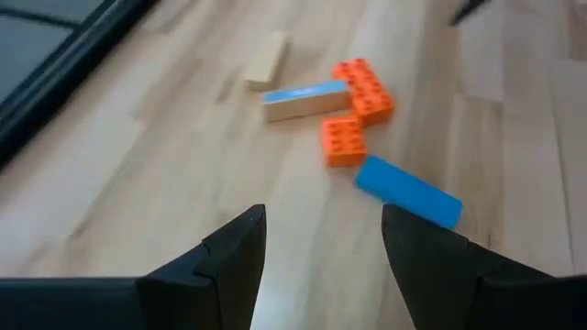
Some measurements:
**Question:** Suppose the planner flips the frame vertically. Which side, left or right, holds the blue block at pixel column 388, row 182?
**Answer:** right

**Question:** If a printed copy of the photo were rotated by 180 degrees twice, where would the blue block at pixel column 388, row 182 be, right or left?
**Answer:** right

